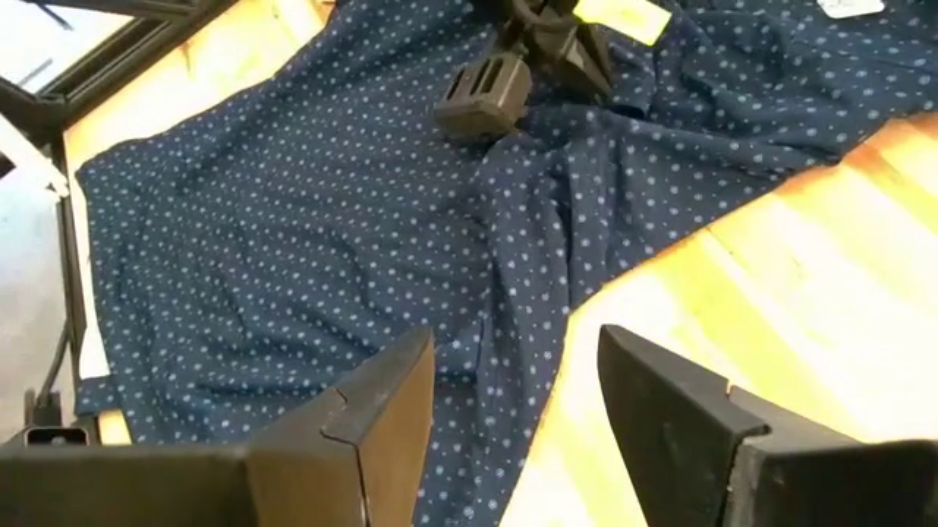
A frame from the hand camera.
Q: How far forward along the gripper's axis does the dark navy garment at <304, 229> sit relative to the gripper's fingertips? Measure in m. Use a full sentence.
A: Moving straight along its axis, the tool tip reaches the level of the dark navy garment at <304, 229> after 0.297m.
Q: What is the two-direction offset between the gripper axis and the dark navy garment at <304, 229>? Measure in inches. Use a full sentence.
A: To line the gripper up with the dark navy garment at <304, 229> in its own frame, it should move 6.2in left and 2.3in down.
